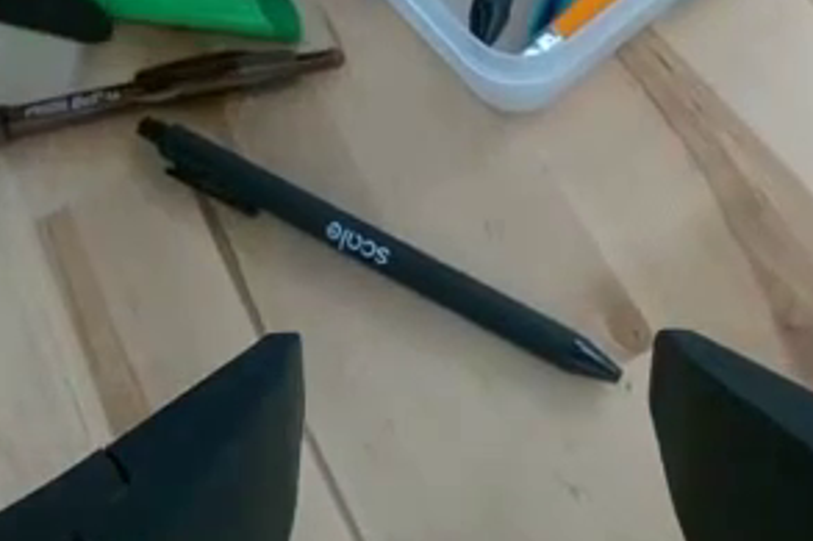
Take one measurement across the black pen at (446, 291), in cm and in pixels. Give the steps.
Actual size ≈ 14.3 cm
Endpoints: (140, 131), (614, 379)
Size in the image = √((614 − 140)² + (379 − 131)²) = 535 px
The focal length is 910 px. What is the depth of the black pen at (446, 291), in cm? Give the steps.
Distance from the camera = focal length × actual size / size in the image = 910 × 14.3 / 535 = 24.3 cm
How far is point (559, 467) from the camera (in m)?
0.215
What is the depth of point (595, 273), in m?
0.231
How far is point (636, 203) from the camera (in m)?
0.236
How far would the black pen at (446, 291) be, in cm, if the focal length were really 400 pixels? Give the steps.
Distance from the camera = focal length × actual size / size in the image = 400 × 14.3 / 535 = 10.7 cm
